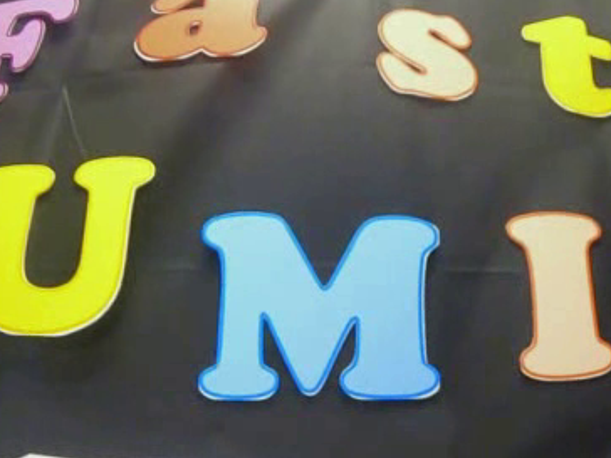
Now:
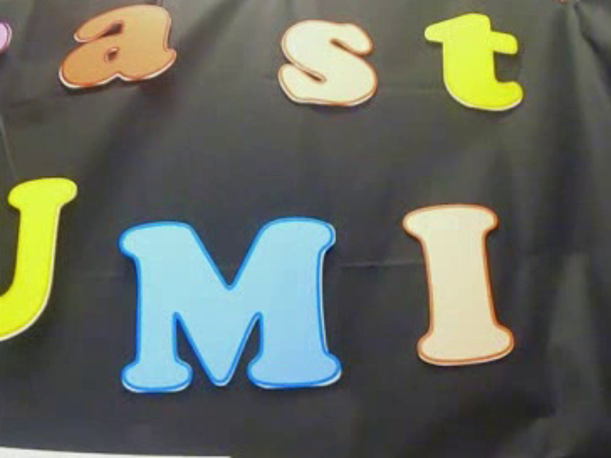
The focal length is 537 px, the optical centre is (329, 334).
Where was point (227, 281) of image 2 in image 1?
[321, 280]
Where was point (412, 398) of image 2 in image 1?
[511, 414]
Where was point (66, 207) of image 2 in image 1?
[142, 189]
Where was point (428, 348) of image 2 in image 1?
[531, 362]
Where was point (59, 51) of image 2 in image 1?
[133, 22]
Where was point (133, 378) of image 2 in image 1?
[211, 383]
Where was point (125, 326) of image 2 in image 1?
[204, 325]
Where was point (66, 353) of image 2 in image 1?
[135, 352]
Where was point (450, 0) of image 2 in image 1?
[542, 1]
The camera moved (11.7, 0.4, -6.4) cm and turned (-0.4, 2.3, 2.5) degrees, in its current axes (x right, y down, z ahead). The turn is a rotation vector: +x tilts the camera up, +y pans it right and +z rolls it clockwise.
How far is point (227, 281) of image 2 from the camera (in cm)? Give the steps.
Match in image 1: (321, 280)
Lens distortion: too large to triangulate
Estimated depth ≈ 82.9 cm
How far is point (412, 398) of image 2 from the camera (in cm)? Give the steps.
Match in image 1: (511, 414)
Lens distortion: too large to triangulate
Estimated depth ≈ 83.5 cm
